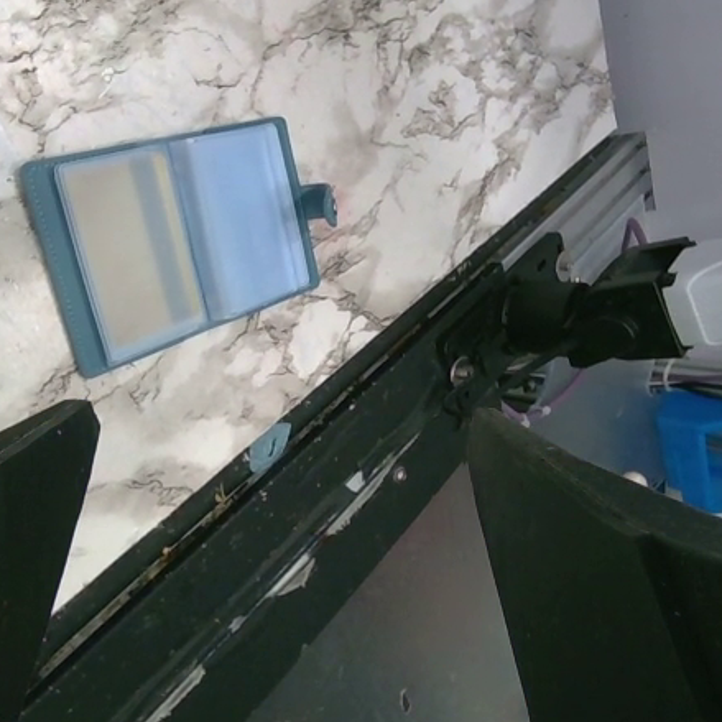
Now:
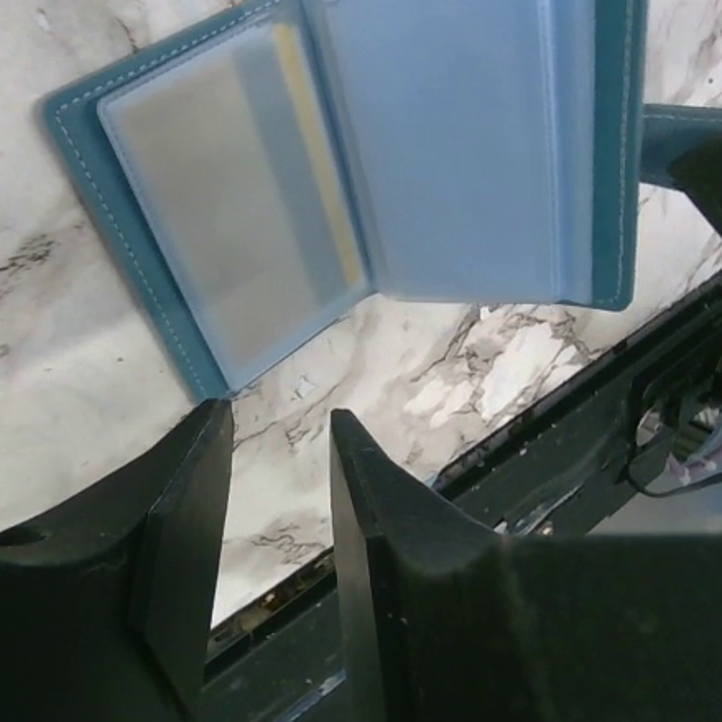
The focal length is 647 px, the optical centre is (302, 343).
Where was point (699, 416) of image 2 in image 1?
[514, 367]
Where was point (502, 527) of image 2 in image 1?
[358, 476]
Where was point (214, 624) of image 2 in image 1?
[113, 560]
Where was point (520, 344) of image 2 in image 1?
[311, 317]
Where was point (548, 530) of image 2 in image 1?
[402, 474]
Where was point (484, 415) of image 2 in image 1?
[300, 375]
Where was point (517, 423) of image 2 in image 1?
[342, 384]
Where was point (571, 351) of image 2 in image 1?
[362, 320]
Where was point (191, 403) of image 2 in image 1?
[48, 374]
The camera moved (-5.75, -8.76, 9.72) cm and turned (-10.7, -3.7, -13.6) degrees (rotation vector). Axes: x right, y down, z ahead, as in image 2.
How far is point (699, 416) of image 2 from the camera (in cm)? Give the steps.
In image 1: (514, 367)
Lens distortion: small
Without the rotation = (514, 367) rotated by (10.7, 3.7, 13.6) degrees = (564, 302)
Disparity in x = 564 − 699 = -135 px
Pixels from centre = 564 − 302 = 262 px
Depth = (focal length × move right − pixels from centre × move ahead) ÷ disparity = (647 × (-5.75) − 262 × 9.72) ÷ (-135) = (-3720.25 − 2546.64) ÷ (-135) = -6266.89 ÷ (-135) = 46.4 cm
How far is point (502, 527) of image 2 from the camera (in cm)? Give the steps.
In image 1: (358, 476)
Lens distortion: small
Without the rotation = (358, 476) rotated by (10.7, 3.7, 13.6) degrees = (380, 369)
Disparity in y = 369 − 527 = -158 px
Pixels from centre = 369 − 343 = 26 px
Depth = (focal length × move down − pixels from centre × move ahead) ÷ disparity = (647 × (-8.76) − 26 × 9.72) ÷ (-158) = (-5667.72 − 252.72) ÷ (-158) = -5920.44 ÷ (-158) = 37.5 cm
